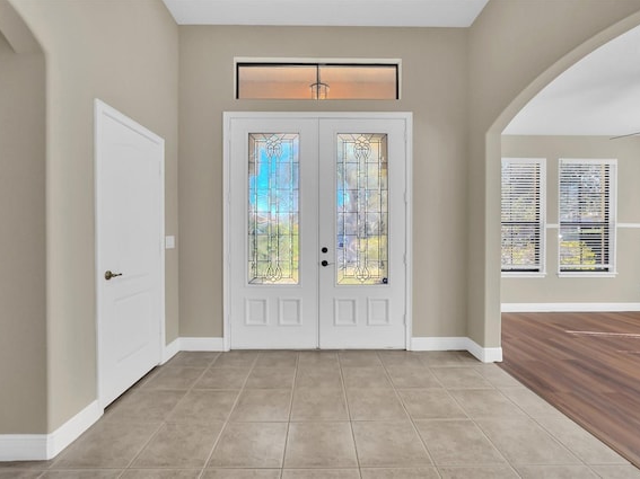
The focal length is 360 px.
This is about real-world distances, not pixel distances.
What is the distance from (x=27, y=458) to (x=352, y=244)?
116 inches

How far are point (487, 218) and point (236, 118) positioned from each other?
2.75m

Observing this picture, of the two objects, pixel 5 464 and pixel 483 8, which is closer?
pixel 5 464

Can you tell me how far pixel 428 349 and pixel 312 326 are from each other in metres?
1.27

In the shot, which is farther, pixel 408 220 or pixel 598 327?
pixel 598 327

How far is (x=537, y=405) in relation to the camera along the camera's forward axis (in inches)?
104

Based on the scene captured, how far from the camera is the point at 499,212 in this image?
347 cm

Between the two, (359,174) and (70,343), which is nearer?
(70,343)

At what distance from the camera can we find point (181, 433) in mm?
2279

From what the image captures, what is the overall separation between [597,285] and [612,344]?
7.34ft

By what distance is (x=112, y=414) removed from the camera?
251 cm

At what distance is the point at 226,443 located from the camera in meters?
2.17

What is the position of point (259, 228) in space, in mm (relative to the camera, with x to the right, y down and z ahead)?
(-653, -123, 3835)

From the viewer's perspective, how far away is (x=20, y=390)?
200 cm

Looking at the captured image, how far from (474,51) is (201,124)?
295 cm

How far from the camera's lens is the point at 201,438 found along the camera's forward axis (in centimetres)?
222

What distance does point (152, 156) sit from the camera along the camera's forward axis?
10.6ft

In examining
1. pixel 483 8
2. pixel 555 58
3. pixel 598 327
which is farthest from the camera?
pixel 598 327

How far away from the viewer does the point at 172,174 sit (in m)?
3.65

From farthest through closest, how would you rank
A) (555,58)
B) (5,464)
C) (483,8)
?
(483,8)
(555,58)
(5,464)

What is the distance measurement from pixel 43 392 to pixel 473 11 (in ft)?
15.2

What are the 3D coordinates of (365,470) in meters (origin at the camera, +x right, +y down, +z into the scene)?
(0.24, 1.24, 1.92)

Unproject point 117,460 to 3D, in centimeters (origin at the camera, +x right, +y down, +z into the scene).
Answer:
(-113, 124, 201)
